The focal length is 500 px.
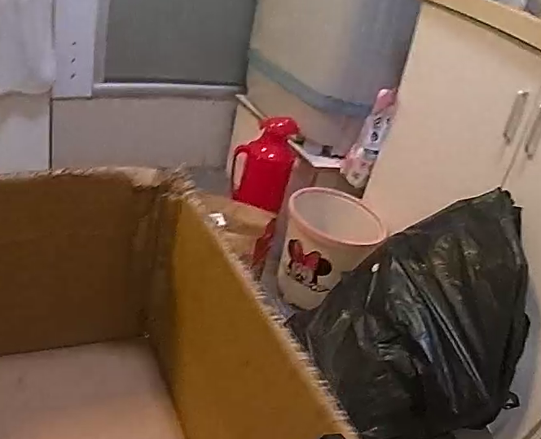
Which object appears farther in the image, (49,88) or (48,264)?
(49,88)

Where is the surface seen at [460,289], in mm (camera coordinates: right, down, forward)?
(321, 103, 795)

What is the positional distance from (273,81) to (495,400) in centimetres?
97.6

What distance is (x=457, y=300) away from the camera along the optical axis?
793 mm

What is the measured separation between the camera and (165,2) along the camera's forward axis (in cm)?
134.3

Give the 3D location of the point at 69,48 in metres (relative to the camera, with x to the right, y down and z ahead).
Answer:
(-0.529, -0.498, 1.278)

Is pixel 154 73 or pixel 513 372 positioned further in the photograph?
pixel 154 73

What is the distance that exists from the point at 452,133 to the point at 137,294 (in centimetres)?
81.1

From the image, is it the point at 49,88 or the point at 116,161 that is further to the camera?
the point at 116,161

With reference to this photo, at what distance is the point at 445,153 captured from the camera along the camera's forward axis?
98.7 cm

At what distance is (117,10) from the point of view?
4.269ft

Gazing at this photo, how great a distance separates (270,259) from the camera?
1208mm

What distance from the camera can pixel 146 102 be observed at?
146.7cm

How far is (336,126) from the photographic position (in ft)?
4.021

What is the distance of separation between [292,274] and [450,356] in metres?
0.452

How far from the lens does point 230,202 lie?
103.5cm

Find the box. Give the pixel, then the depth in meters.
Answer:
[16,275], 0.286 meters

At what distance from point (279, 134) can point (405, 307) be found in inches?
20.29
